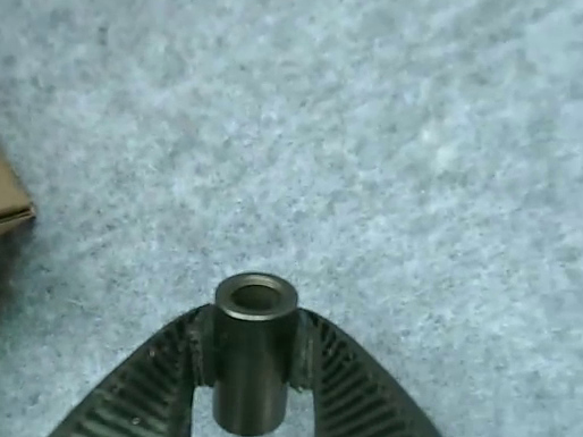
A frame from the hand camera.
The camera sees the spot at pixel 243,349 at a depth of 11 cm.
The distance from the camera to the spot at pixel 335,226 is 14 cm.
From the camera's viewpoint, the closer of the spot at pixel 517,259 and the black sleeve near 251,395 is the black sleeve near 251,395.
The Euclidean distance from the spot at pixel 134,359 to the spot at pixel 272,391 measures 3 cm.
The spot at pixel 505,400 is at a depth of 14 cm.
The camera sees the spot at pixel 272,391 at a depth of 12 cm.
